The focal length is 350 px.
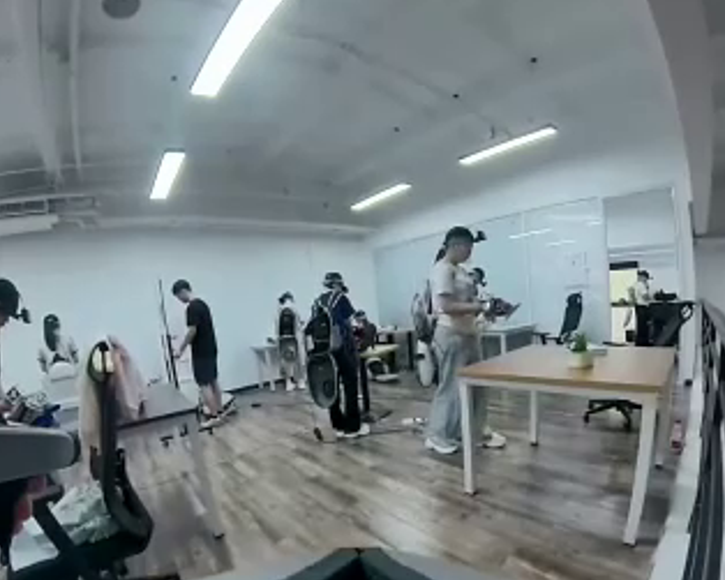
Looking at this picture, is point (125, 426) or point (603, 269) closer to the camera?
point (125, 426)

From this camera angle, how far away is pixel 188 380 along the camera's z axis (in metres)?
4.894

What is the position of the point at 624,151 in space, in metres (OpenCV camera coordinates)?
(3.210, -1.893, 3.801)

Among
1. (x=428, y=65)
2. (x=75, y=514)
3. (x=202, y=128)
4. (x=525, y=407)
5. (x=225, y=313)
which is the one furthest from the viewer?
(x=225, y=313)

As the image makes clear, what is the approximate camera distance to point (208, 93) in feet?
7.897

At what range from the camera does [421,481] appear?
6.563 feet

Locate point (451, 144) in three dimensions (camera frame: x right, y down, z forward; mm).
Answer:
(1366, -2320, 5436)

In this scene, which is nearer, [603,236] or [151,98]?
[151,98]

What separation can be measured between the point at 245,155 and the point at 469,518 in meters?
5.424

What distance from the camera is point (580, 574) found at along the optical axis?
3.156ft

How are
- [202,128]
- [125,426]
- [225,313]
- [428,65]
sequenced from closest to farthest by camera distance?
1. [125,426]
2. [428,65]
3. [202,128]
4. [225,313]

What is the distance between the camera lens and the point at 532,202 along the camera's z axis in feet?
15.718

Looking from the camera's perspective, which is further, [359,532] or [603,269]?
[603,269]

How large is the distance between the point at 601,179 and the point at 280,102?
4.057 m

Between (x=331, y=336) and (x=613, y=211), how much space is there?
3958mm

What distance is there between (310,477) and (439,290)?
1.636 meters

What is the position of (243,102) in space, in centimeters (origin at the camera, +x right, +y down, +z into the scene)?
(-136.9, -224.8, 396.4)

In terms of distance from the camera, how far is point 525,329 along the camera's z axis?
4387 millimetres

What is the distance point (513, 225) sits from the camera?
4.993 metres

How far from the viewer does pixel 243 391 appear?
5561mm

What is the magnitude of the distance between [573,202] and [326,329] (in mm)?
3709

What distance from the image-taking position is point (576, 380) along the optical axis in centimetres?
132.2

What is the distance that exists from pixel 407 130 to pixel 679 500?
522.0cm
